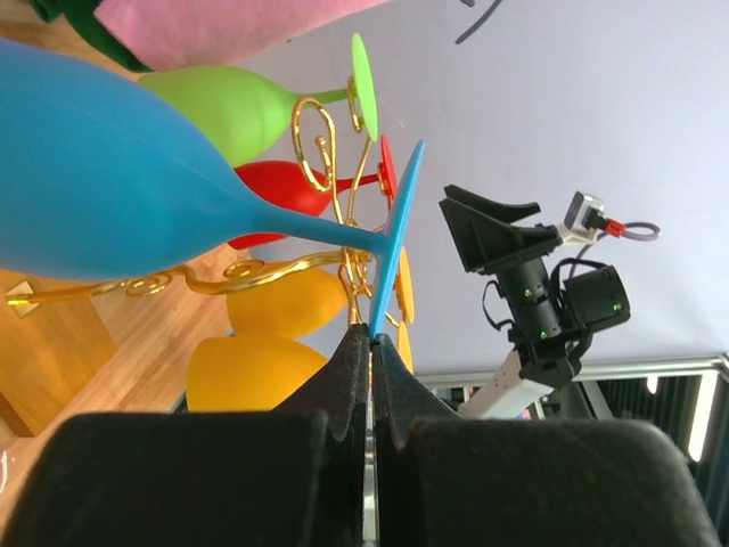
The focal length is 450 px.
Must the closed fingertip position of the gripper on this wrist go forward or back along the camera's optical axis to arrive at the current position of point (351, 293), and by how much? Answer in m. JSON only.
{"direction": "forward", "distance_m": 0.179}

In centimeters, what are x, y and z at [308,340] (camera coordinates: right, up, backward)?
(-14.8, -14.6, -103.8)

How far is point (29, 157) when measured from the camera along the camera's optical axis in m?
0.13

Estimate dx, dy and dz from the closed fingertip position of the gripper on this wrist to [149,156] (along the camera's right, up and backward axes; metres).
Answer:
(-0.068, 0.056, 0.012)

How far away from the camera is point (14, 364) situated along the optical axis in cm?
37.2

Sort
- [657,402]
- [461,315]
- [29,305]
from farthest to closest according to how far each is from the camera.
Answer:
[657,402], [461,315], [29,305]

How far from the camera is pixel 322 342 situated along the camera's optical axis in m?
1.04

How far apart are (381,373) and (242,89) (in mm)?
285

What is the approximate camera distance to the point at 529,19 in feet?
2.27

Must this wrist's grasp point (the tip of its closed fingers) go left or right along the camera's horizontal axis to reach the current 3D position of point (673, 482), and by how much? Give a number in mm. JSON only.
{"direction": "right", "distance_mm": 22}

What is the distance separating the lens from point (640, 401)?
391.5 cm

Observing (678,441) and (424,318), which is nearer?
(424,318)

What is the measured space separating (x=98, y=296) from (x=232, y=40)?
320mm

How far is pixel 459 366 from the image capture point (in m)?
1.02

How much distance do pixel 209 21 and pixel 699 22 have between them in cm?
72.2

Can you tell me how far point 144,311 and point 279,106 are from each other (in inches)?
14.41

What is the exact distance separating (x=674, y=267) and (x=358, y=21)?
73.4 centimetres

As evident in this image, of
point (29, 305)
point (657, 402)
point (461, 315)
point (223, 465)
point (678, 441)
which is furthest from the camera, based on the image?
point (657, 402)

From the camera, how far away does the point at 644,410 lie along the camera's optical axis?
3.87 metres

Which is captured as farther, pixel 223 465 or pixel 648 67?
pixel 648 67

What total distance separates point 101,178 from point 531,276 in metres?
0.46

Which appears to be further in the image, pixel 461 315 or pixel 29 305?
pixel 461 315

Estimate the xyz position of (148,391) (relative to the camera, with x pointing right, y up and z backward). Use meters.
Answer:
(-0.281, -0.144, -0.557)

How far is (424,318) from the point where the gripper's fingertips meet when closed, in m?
0.83

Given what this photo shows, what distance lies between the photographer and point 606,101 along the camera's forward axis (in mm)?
729

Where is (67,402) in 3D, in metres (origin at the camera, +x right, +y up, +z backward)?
(-0.291, -0.120, -0.420)

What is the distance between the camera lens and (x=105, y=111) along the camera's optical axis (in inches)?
5.28
